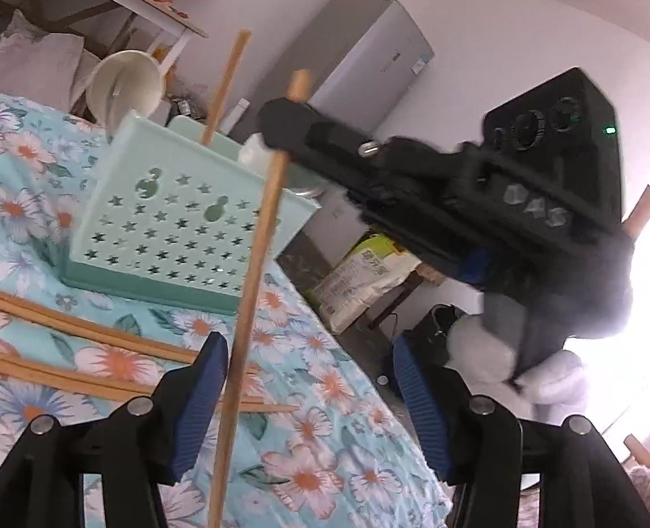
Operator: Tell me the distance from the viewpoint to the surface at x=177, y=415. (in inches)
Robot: Around 2.9 inches
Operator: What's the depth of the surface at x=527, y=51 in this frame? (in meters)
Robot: Around 1.830 meters
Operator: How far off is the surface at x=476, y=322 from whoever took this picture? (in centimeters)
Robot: Around 14.9 centimeters
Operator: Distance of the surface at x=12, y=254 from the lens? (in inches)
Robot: Around 6.6 inches
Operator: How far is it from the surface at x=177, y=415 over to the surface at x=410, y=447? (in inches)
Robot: Around 14.3 inches
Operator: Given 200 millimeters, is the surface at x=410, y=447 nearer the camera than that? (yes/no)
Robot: No
